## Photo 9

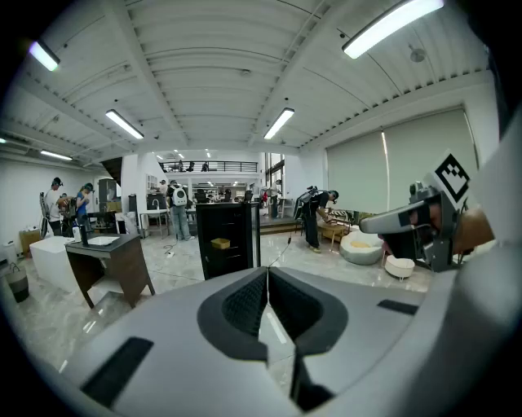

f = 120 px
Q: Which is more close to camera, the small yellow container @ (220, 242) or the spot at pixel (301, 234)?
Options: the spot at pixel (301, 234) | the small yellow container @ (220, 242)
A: the small yellow container @ (220, 242)
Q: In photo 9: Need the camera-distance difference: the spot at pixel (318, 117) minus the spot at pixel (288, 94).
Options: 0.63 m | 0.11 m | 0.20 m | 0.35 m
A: 0.63 m
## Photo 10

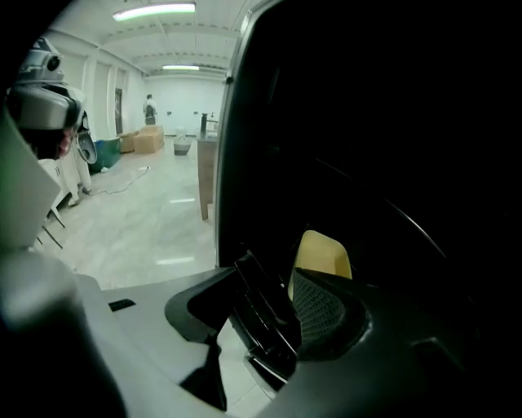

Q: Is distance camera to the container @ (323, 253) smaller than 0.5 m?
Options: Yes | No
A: Yes
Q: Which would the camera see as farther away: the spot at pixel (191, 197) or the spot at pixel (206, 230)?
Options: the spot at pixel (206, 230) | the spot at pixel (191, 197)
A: the spot at pixel (191, 197)
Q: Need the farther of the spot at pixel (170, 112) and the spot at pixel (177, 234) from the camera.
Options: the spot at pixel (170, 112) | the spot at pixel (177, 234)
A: the spot at pixel (170, 112)
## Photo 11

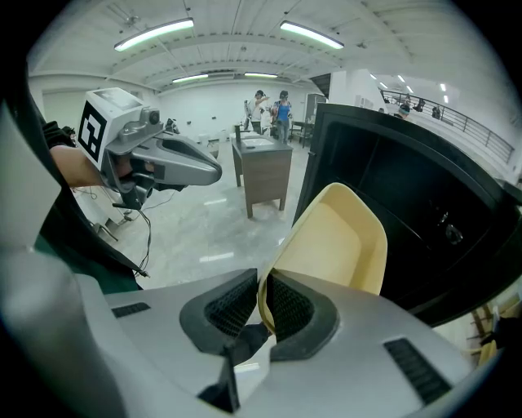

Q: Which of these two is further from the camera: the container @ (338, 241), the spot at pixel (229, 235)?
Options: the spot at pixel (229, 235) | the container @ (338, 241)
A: the spot at pixel (229, 235)
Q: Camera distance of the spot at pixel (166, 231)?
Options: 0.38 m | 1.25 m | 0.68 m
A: 1.25 m
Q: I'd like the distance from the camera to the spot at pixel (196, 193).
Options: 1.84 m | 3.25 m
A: 1.84 m
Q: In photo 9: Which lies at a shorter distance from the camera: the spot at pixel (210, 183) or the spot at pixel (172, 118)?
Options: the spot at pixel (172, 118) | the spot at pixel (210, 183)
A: the spot at pixel (172, 118)
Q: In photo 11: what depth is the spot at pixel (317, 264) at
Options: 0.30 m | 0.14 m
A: 0.14 m
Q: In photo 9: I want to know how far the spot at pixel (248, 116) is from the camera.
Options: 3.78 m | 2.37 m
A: 2.37 m
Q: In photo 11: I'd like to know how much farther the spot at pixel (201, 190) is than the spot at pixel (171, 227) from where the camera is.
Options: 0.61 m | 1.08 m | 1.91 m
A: 0.61 m
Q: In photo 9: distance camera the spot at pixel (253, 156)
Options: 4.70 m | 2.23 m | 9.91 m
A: 4.70 m
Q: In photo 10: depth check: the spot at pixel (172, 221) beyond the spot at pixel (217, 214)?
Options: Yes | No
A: Yes
